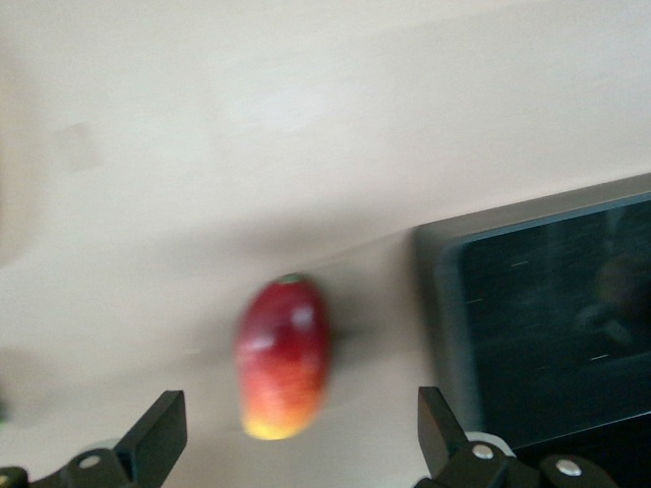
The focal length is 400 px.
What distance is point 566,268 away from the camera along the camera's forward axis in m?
0.33

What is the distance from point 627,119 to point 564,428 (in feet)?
0.89

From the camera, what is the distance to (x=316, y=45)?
275mm

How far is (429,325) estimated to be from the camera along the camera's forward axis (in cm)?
31.5

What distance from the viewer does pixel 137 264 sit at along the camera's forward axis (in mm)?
290

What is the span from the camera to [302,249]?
0.30 meters

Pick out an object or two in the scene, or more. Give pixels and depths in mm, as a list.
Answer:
- mango (283, 357): 258 mm

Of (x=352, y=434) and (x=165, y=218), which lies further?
(x=352, y=434)

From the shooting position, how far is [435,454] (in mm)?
124

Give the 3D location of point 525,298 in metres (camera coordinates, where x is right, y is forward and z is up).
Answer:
(0.163, 0.326, -0.042)

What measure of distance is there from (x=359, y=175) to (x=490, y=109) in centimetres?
11.1

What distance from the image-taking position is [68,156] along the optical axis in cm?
27.2

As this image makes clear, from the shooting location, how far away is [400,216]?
11.97 inches

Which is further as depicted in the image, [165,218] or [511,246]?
[511,246]

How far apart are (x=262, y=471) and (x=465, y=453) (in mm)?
282

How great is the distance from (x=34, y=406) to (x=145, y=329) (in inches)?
4.19

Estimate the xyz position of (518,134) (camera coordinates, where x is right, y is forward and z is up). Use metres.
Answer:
(0.146, 0.302, 0.088)

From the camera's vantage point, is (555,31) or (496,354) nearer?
(555,31)
